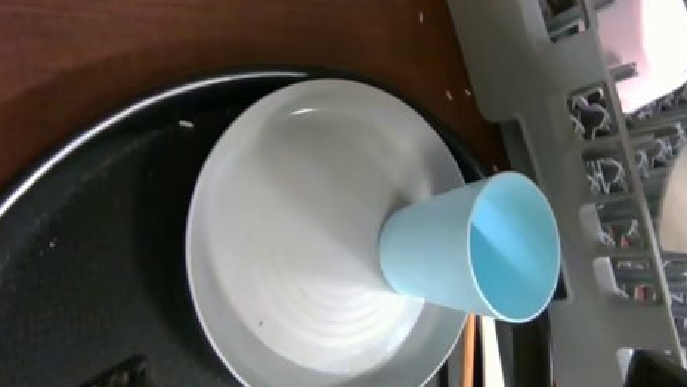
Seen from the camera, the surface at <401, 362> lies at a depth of 29 centimetres.
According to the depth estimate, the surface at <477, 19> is 35 centimetres from the camera.
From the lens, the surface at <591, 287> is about 33 centimetres away.
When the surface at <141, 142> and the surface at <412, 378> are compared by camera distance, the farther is the surface at <412, 378>.
